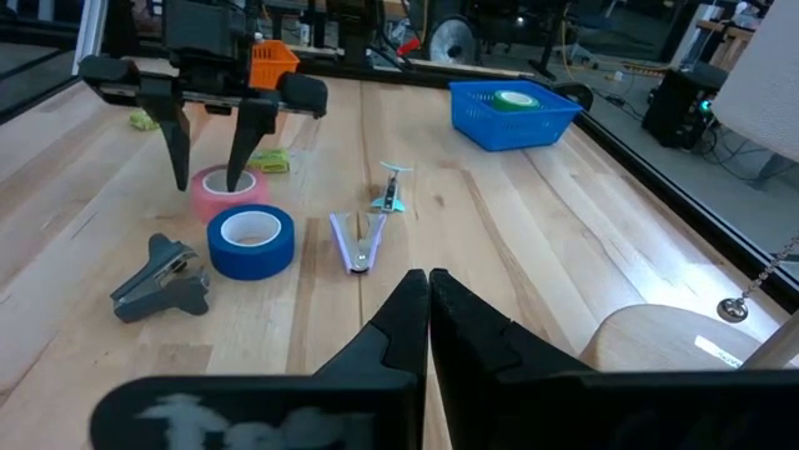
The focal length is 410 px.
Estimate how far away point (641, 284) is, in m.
0.339
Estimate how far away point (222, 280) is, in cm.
28.1
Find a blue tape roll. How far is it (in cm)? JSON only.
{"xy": [251, 230], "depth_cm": 29.7}
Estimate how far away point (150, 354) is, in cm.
22.9
